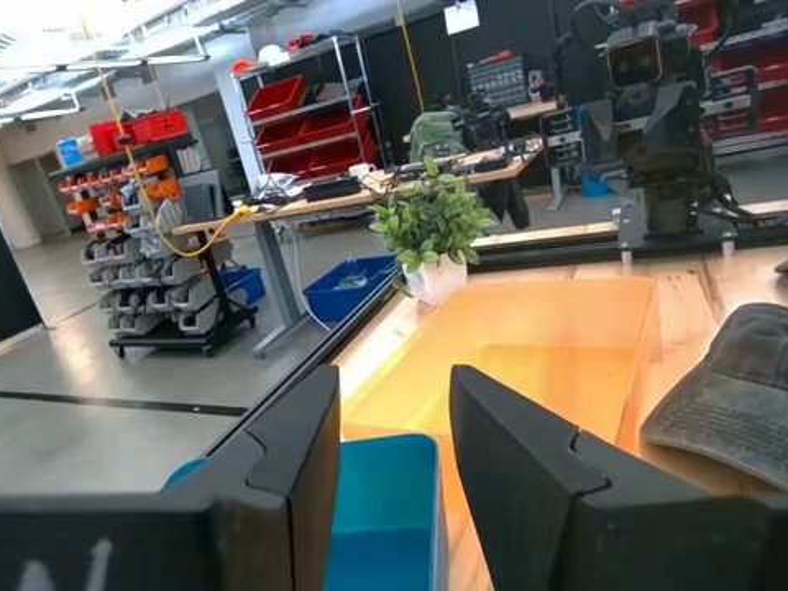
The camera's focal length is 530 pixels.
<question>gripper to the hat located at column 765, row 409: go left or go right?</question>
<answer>right</answer>
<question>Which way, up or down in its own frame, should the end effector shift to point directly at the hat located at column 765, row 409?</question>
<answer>down</answer>
